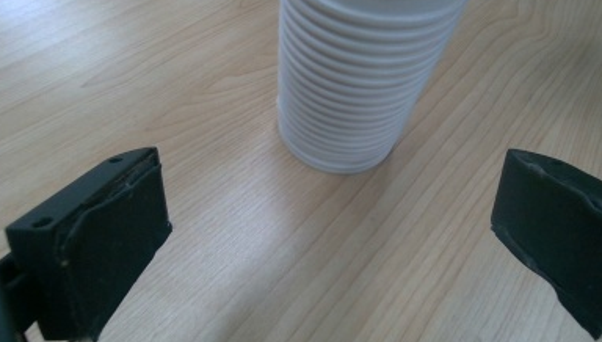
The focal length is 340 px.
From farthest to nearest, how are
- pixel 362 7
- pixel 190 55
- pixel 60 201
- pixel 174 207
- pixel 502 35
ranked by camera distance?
pixel 502 35 > pixel 190 55 > pixel 174 207 > pixel 362 7 > pixel 60 201

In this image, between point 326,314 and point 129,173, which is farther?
point 326,314

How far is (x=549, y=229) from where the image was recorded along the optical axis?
0.068 m

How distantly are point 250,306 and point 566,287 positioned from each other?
0.120 metres

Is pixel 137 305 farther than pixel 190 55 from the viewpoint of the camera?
No

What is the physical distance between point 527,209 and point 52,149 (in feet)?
0.709

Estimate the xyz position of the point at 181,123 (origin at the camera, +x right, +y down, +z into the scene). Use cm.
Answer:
(-7.0, -2.8, 20.0)

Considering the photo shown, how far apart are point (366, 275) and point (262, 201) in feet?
0.207

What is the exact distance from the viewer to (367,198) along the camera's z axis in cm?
18.3

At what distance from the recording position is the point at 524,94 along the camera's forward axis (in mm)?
235

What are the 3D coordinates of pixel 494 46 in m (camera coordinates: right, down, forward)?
(0.153, -0.098, 0.261)

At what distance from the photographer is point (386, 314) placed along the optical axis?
0.503 feet

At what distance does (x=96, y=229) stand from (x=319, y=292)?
11.1 centimetres

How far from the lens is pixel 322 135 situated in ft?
0.542

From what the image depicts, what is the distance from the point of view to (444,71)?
9.46 inches

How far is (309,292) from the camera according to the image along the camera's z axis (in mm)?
156

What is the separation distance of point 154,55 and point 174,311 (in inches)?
6.43

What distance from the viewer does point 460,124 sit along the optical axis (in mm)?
215

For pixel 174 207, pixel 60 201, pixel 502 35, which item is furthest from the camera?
pixel 502 35

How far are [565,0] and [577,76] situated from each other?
106 millimetres

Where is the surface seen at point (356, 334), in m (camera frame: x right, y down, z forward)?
(0.024, 0.071, 0.148)

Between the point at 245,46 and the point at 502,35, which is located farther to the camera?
the point at 502,35

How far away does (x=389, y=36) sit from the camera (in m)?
0.111
